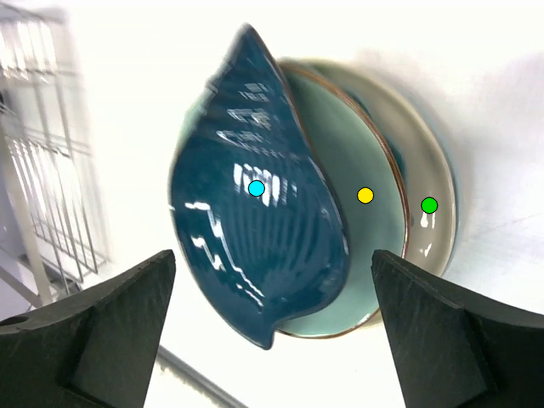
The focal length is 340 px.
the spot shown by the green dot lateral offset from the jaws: Right 3.8 in
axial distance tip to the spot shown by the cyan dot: 2.8 in
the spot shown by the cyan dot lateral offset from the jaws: Left 0.4 in
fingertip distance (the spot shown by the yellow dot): 2.9 in
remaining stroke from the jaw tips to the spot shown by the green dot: 2.2 in
